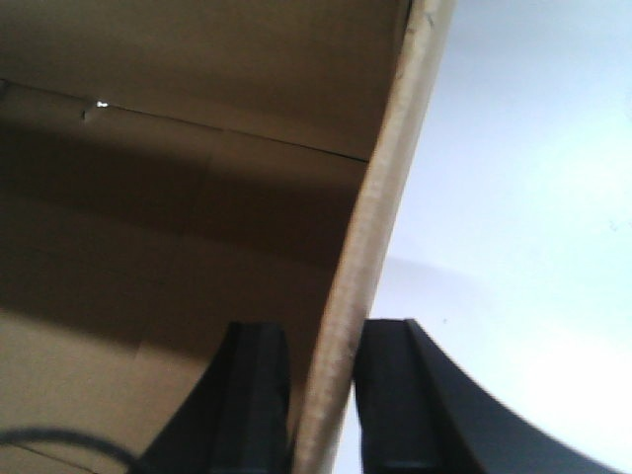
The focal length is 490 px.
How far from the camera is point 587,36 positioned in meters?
0.534

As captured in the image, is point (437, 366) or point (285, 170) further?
point (285, 170)

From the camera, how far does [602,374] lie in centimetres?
40.6

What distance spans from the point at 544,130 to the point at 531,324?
0.665 feet

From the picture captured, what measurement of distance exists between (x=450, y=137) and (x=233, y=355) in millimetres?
446

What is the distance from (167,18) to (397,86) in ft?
0.508

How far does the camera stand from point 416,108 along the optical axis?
0.365ft

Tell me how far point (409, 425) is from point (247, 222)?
28.1cm

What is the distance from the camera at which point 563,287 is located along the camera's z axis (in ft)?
1.428

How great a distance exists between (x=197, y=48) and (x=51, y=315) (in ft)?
0.705

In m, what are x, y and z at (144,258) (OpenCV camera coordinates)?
(-0.122, 0.027, 0.349)

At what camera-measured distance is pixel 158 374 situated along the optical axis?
31.5 centimetres

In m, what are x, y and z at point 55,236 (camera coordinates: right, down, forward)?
(-0.192, 0.011, 0.362)

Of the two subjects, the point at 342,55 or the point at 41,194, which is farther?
the point at 41,194

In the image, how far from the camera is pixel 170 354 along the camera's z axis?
1.055ft

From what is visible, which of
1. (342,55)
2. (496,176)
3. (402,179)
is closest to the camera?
(402,179)

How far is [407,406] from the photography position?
83 millimetres

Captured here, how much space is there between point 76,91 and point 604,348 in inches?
19.11

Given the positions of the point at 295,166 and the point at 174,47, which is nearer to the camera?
the point at 174,47

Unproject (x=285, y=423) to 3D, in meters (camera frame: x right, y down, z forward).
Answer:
(-0.005, 0.039, 0.094)

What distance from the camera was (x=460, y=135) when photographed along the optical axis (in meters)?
0.500

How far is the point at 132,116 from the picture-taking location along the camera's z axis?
385mm

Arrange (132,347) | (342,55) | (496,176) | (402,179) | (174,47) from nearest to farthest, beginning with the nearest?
(402,179) → (342,55) → (174,47) → (132,347) → (496,176)
